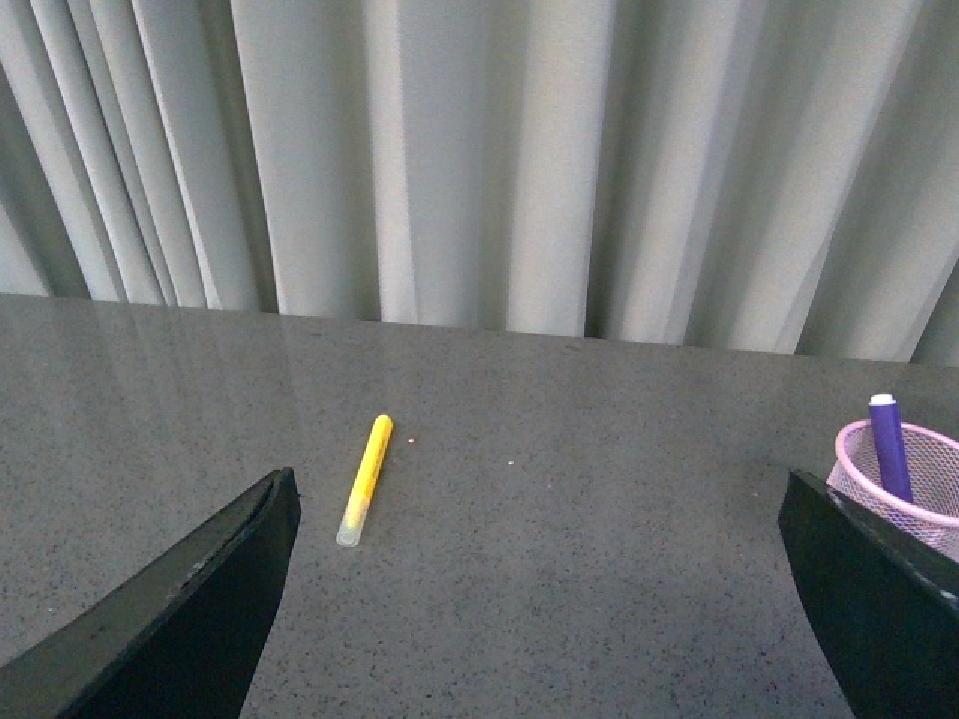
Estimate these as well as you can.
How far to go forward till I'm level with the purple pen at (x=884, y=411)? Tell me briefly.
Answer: Looks like 23.6 centimeters.
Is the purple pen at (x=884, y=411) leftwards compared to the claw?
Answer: no
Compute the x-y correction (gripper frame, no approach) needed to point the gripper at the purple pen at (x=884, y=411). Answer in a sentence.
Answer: It's 25.0 centimeters right and 14.3 centimeters down in the gripper's frame.
